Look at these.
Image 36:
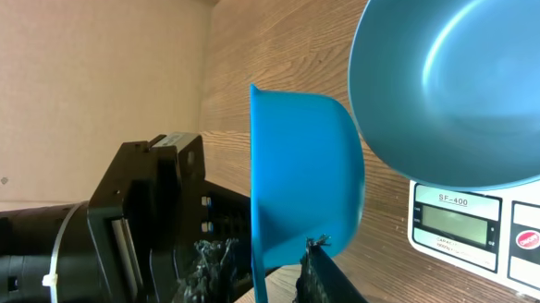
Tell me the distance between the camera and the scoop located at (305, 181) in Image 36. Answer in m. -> 0.11 m
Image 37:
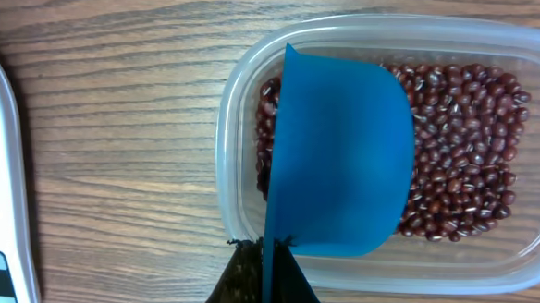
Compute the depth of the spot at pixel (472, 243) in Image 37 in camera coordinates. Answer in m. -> 0.21 m
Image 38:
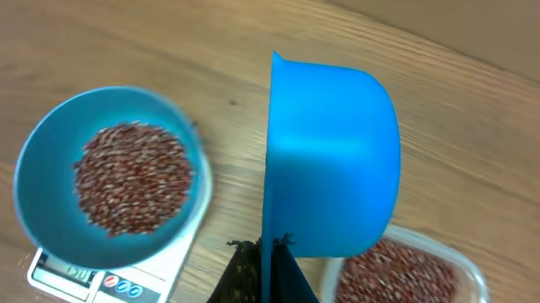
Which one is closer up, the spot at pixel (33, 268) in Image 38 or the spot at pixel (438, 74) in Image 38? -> the spot at pixel (33, 268) in Image 38
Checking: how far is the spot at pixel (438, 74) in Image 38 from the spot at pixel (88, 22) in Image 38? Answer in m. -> 0.49 m
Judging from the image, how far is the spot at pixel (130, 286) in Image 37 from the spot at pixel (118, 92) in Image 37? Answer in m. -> 0.14 m
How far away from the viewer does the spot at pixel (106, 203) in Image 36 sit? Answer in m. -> 0.11 m
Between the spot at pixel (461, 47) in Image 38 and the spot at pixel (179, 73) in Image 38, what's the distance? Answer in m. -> 0.40 m
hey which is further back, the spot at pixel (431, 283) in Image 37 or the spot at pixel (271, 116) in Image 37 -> the spot at pixel (431, 283) in Image 37
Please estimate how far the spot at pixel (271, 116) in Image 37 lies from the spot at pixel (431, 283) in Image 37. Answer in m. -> 0.17 m
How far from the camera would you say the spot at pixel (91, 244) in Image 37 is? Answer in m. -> 0.22 m
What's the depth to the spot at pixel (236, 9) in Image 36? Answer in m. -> 0.71 m
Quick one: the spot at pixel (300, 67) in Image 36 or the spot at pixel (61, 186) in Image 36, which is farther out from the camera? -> the spot at pixel (61, 186) in Image 36
